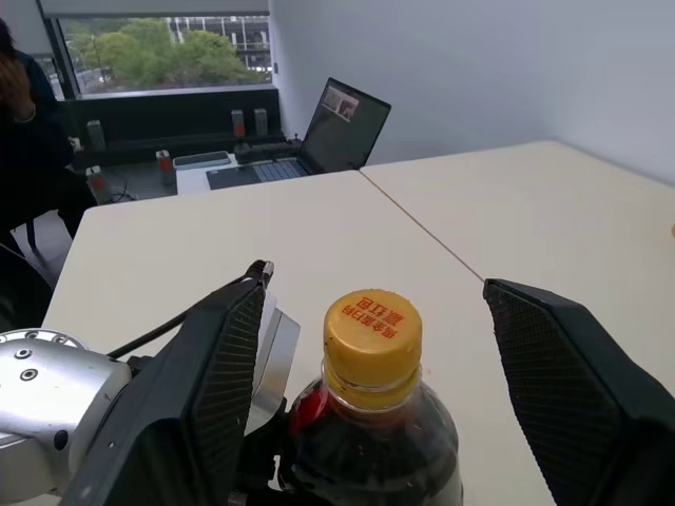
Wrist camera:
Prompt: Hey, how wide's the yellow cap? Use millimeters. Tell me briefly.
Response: I'd estimate 25 millimeters.

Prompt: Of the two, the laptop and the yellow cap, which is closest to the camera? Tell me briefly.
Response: The yellow cap is closer.

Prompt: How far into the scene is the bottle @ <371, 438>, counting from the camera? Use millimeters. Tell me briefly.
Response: Looks like 125 millimeters.

